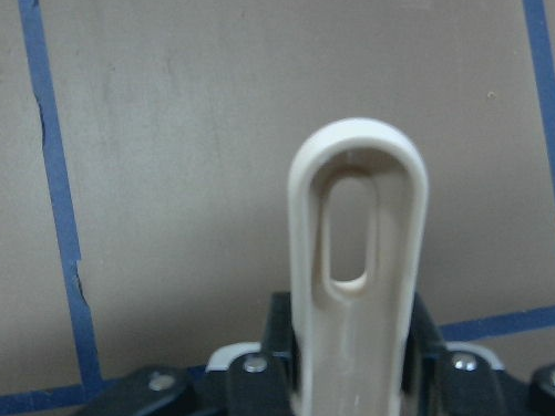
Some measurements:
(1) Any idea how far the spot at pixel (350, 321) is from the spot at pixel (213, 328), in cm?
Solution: It comes to 11.3 centimetres.
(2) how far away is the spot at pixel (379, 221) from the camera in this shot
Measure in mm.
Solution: That's 140 millimetres.
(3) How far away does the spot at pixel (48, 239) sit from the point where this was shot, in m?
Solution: 0.260 metres from the camera.
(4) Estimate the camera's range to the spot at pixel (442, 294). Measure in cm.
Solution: 24.9 centimetres.
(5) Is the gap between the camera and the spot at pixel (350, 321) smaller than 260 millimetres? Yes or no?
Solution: Yes
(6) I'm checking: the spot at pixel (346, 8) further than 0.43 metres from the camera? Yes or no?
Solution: No
